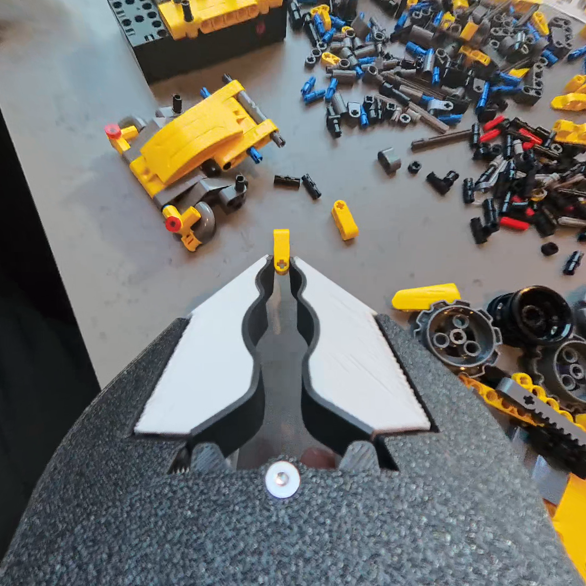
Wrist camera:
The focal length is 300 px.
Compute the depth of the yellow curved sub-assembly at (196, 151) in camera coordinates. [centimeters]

It's about 15.1 centimeters away.

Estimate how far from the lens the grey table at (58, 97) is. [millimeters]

186 millimeters.

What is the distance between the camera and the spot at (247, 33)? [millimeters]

Roughly 196 millimeters.

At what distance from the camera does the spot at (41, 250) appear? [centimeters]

Approximately 31.2 centimeters.

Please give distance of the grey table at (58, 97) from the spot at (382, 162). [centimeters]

Around 21.3 centimeters, point to point.

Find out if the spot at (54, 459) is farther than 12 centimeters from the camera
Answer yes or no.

No

